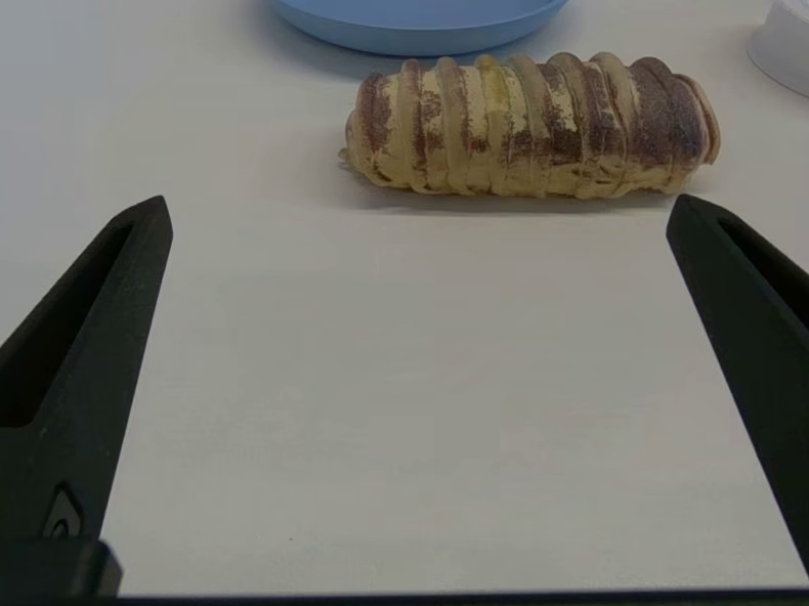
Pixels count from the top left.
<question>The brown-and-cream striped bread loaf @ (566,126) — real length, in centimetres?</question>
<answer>14.9cm</answer>
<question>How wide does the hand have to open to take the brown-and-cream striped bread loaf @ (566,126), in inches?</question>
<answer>2.3in</answer>
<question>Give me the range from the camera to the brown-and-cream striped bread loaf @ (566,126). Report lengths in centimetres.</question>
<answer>25.3cm</answer>
